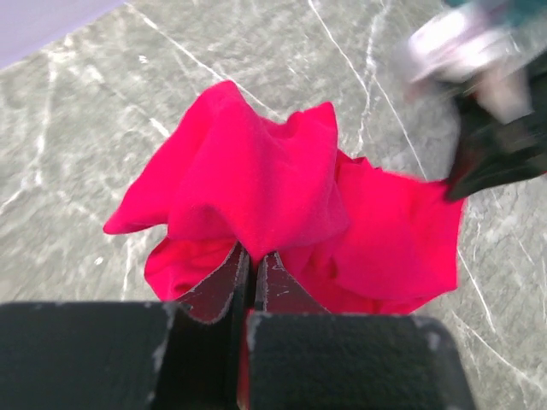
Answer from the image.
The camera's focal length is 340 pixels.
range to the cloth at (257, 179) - 0.137 meters
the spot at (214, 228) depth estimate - 0.150 meters
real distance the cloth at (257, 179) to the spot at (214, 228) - 0.031 meters
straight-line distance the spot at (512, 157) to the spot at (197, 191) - 0.250 meters
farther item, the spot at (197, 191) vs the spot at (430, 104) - The spot at (430, 104)
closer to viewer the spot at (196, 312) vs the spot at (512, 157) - The spot at (196, 312)
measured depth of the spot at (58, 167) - 0.373 meters
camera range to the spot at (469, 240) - 0.381 meters
